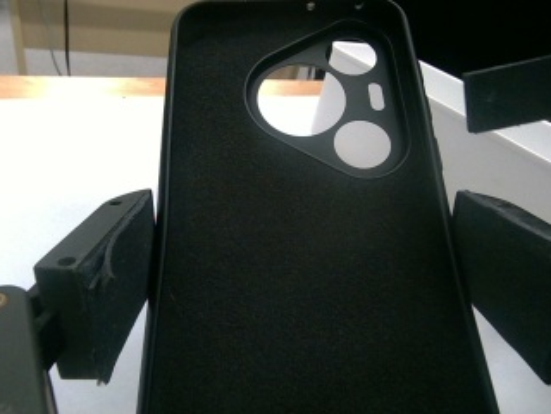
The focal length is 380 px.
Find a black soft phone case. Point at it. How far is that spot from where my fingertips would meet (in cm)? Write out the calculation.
Where the fingertips would meet: at (295, 232), depth: about 11.4 cm
Black soft phone case: at (310, 319), depth: about 8.2 cm
Ahead = object depth - fingertip depth = 8.2 - 11.4 = -3.2 cm
Right of the fingertips: about 0.1 cm
Down from the fingertips: about 1.7 cm
Straight-line distance = sqrt(ahead^2 + right^2 + down^2) = sqrt((-3.2)^2 + 0.1^2 + 1.7^2) = 3.6 cm
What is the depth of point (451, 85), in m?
0.329
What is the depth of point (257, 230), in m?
0.091
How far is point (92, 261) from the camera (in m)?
0.062
